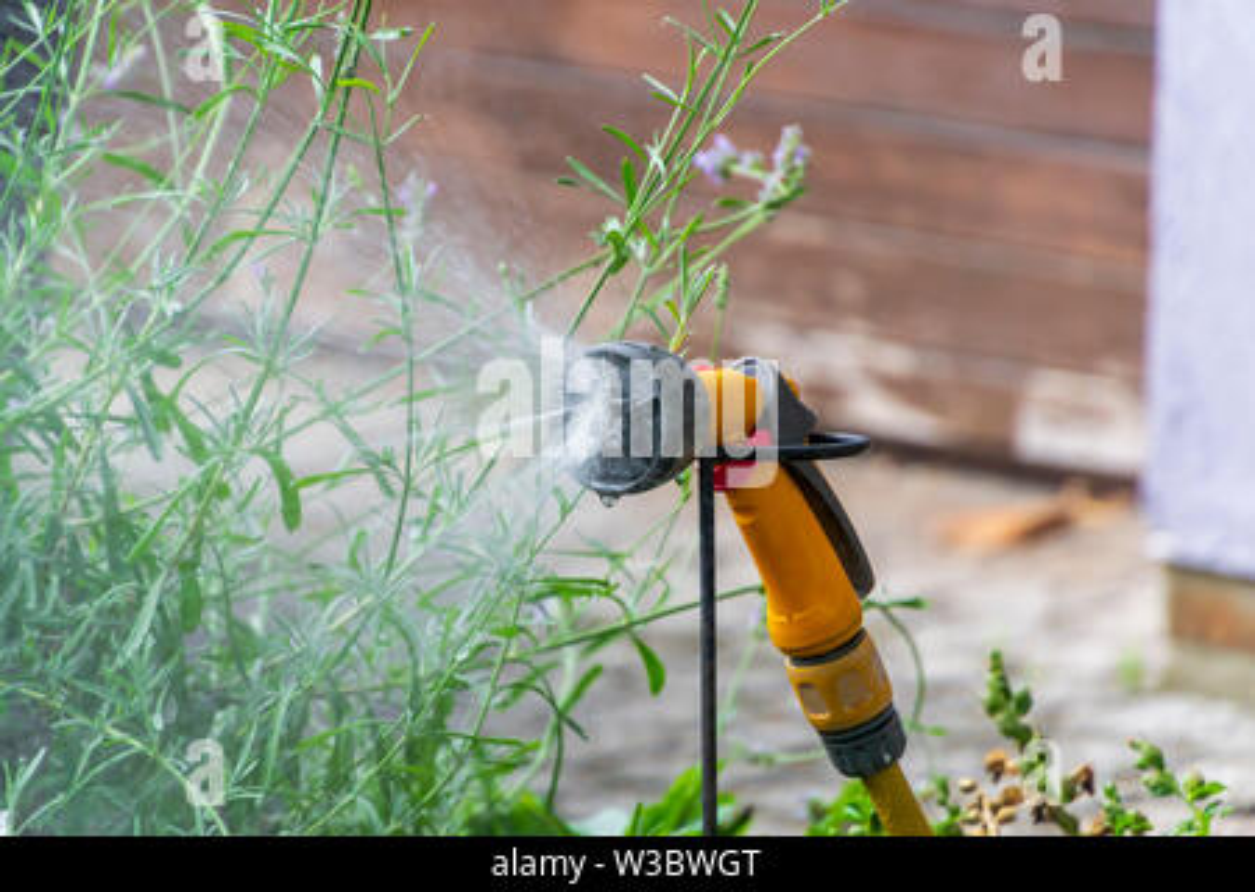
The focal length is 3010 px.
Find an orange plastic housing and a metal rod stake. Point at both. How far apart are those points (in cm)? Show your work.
Orange plastic housing: at (785, 536), depth ~ 135.9 cm
Metal rod stake: at (706, 650), depth ~ 136.1 cm
Gap across the image ~ 6.3 cm
Depth gap = 136.1 - 135.9 = 0.2 cm
Distance = sqrt(gap across the image**2 + depth gap**2) = sqrt(6.3**2 + 0.2**2) = 6.3 cm
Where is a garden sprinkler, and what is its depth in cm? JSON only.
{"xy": [776, 525], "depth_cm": 135.6}
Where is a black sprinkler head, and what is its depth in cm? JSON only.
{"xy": [631, 416], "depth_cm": 128.7}
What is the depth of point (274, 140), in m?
1.479
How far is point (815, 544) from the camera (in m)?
1.369
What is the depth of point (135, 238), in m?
1.525
